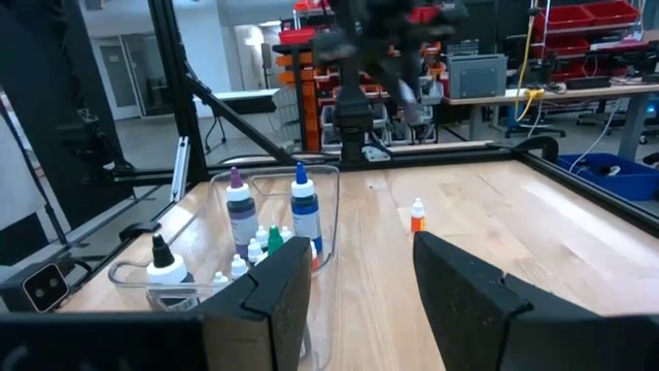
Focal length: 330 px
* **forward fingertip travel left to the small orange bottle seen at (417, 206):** 33.6 cm.
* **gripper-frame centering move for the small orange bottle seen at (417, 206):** Right by 11.1 cm and down by 13.6 cm.
